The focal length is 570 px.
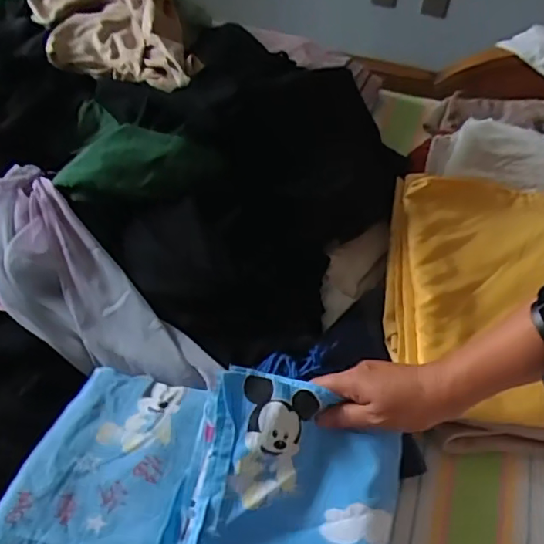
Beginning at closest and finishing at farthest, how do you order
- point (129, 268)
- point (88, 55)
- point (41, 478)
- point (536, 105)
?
point (41, 478), point (129, 268), point (88, 55), point (536, 105)

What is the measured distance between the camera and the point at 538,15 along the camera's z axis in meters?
2.48

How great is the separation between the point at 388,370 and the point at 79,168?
420 millimetres

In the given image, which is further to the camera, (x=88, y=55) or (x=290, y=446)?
(x=88, y=55)

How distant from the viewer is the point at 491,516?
643 millimetres

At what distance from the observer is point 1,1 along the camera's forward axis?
1033mm

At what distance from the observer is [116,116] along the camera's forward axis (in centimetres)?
76.5

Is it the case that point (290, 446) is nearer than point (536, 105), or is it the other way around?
point (290, 446)

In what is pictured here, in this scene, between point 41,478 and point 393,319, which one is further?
point 393,319

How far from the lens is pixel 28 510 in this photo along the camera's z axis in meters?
0.51

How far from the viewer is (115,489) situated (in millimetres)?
533

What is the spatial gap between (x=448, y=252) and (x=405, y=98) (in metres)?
0.50

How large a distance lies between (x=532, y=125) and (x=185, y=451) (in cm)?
84.6

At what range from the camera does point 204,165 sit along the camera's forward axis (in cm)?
68.6

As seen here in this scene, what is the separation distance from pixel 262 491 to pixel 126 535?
5.56 inches

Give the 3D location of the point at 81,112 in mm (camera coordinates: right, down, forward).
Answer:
(-251, -209, 775)

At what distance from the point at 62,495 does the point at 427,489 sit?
38.4cm

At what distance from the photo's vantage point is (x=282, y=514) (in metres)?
0.46

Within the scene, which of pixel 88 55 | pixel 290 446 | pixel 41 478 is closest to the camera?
pixel 290 446

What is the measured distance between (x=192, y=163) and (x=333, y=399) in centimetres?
33.9

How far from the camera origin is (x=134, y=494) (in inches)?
20.78

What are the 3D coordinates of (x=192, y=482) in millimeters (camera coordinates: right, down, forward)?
(-70, 185, 485)

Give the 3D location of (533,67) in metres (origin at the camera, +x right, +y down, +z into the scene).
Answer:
(0.490, -0.381, 1.075)
